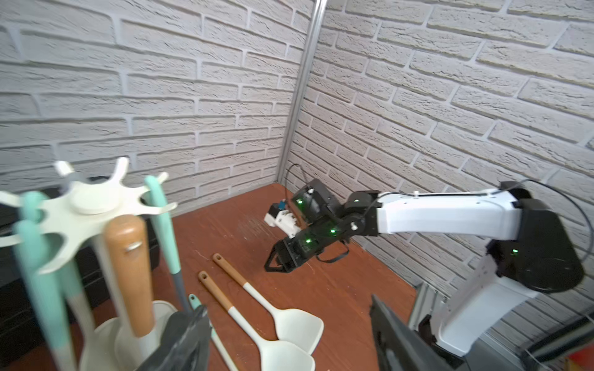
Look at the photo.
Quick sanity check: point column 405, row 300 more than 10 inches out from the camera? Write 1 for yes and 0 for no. 1
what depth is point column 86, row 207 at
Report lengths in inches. Around 5.3 inches
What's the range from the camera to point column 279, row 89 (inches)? Around 31.0 inches
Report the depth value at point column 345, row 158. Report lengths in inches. Around 31.5 inches
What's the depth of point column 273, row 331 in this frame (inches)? Around 19.2 inches
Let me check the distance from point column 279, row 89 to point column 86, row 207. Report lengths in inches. Around 29.7 inches
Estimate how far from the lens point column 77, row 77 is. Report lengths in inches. Around 15.9 inches
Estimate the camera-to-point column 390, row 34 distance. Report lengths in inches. Around 24.0 inches
